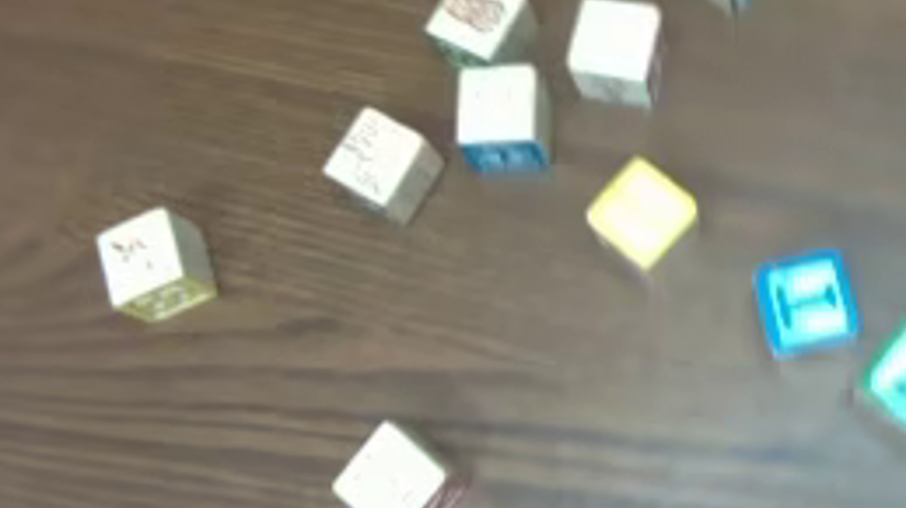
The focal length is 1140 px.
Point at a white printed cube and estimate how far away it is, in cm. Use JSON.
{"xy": [383, 166], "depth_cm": 43.1}
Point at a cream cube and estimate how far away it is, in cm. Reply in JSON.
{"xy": [484, 19], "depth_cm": 44.3}
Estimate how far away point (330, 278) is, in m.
0.452
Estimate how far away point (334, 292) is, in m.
0.449
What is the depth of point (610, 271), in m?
0.433
